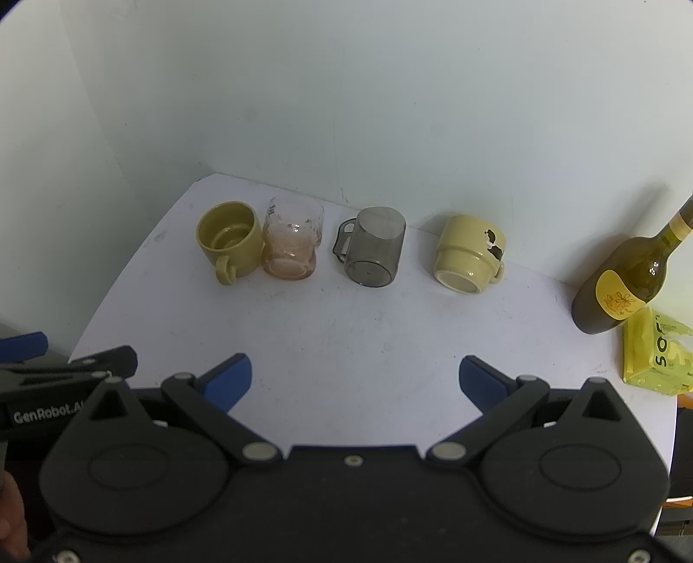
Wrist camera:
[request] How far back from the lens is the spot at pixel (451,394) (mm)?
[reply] ~366 mm
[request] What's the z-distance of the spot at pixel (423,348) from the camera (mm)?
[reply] ~400 mm
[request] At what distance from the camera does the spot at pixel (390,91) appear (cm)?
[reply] ~30.7 cm
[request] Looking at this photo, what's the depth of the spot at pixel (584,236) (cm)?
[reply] ~35.8 cm
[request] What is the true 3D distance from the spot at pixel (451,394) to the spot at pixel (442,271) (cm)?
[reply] ~15.4 cm
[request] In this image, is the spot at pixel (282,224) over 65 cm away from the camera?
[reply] no
